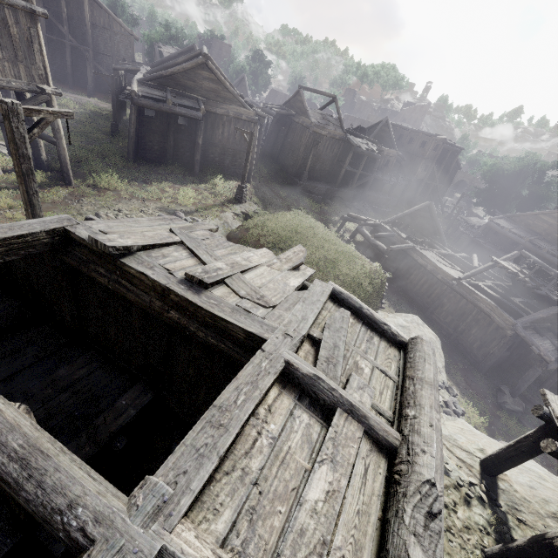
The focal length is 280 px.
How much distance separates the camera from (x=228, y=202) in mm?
20078

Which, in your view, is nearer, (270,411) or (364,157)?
(270,411)

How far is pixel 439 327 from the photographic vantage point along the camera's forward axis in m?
20.8

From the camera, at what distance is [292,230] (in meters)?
17.6

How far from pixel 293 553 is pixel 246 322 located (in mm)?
2509

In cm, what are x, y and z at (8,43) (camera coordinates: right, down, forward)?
(-1097, -956, 1130)

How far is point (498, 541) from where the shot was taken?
6.02 metres

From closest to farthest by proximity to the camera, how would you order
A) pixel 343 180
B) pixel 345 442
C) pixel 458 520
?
1. pixel 345 442
2. pixel 458 520
3. pixel 343 180

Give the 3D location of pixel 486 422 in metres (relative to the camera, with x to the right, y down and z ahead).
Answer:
(11.13, 7.67, 14.93)

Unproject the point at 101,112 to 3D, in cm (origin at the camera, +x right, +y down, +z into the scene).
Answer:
(-2015, -1886, 3169)

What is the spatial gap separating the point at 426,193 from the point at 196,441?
49853mm

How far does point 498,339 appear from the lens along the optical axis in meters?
17.6

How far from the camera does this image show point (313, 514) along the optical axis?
267 cm

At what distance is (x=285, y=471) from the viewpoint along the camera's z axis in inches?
114

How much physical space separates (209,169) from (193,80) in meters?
6.27

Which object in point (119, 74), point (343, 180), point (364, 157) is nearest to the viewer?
point (119, 74)

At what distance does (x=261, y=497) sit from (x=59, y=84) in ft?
173

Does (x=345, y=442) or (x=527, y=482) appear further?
(x=527, y=482)

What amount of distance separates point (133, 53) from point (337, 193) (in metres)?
35.2

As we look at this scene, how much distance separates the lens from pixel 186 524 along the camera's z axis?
2193mm

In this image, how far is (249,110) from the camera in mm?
23266

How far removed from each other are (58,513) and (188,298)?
8.62ft
